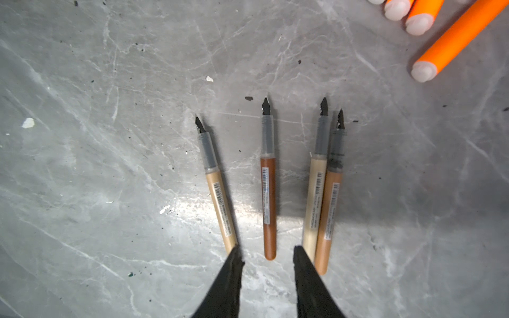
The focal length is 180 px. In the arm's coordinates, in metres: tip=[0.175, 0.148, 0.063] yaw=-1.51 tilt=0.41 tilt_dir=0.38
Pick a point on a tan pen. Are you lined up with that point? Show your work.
Tan pen: pixel (213, 173)
Going straight down, the gripper lands at: (272, 215)
Error right in the picture ≈ -0.047 m
Error up in the picture ≈ 0.032 m
Picture right, in the arm's axes = (cos(yaw), sin(yaw)) = (cos(-1.51), sin(-1.51)) = (0.061, -0.998)
Picture up, in the arm's axes = (-sin(yaw), cos(yaw)) = (0.998, 0.061)
Move = error right × picture right + error up × picture up = -0.047 × (0.061, -0.998) + 0.032 × (0.998, 0.061) = (0.029, 0.049) m
New position = tip + move = (0.175, 0.148) + (0.029, 0.049) = (0.204, 0.197) m
Distance to move = √(0.029² + 0.049²) = 0.057 m
Lined up (within 0.02 m)? 0.057 ≥ 0.02, so no
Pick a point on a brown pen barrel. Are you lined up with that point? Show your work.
Brown pen barrel: pixel (267, 162)
Going straight down, the gripper lands at: (272, 215)
Error right in the picture ≈ -0.005 m
Error up in the picture ≈ 0.040 m
Picture right, in the arm's axes = (cos(yaw), sin(yaw)) = (cos(-1.51), sin(-1.51)) = (0.061, -0.998)
Picture up, in the arm's axes = (-sin(yaw), cos(yaw)) = (0.998, 0.061)
Move = error right × picture right + error up × picture up = -0.005 × (0.061, -0.998) + 0.040 × (0.998, 0.061) = (0.040, 0.007) m
New position = tip + move = (0.175, 0.148) + (0.040, 0.007) = (0.215, 0.155) m
Distance to move = √(0.040² + 0.007²) = 0.041 m
Lined up (within 0.02 m)? 0.041 ≥ 0.02, so no
